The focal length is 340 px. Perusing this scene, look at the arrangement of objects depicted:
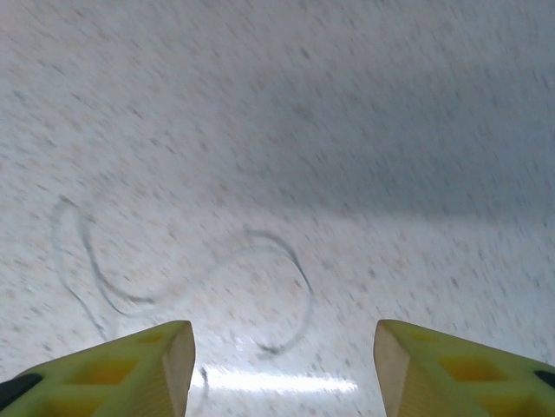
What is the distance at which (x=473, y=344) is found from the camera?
74mm

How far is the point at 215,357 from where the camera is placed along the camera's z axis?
21.3 centimetres

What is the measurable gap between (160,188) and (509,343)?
236mm

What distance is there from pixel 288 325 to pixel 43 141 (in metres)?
0.199

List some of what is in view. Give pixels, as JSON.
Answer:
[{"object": "loose cable", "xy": [310, 301]}]

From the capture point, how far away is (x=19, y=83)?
8.76 inches

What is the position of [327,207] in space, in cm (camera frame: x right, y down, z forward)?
(3.0, -0.3, 21.1)

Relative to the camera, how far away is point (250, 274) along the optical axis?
0.213 metres

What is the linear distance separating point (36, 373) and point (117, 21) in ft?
0.746

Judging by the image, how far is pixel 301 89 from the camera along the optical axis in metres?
0.213

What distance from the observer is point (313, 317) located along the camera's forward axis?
210mm

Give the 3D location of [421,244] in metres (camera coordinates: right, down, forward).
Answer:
(0.087, 0.020, 0.208)

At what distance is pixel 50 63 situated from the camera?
8.73 inches

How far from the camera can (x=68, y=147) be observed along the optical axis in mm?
220

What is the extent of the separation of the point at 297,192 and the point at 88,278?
145 mm
